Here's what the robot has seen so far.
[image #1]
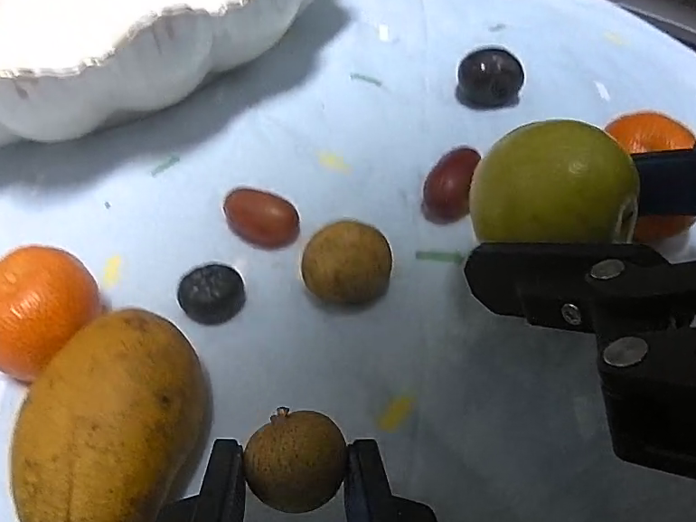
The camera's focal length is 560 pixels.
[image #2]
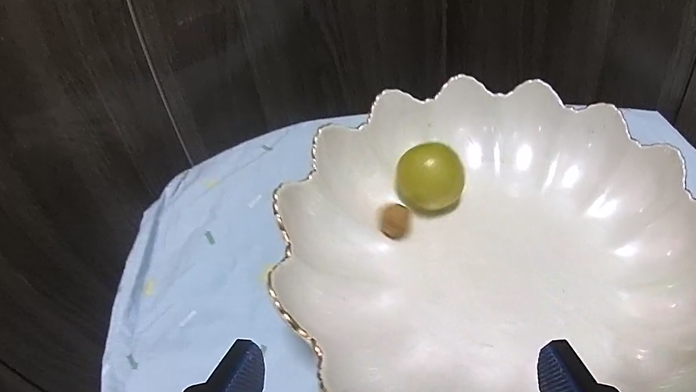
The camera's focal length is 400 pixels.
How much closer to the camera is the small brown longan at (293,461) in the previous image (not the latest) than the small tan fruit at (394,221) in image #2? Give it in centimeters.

16.6 cm

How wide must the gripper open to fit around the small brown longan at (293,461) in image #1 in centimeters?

2.2 cm

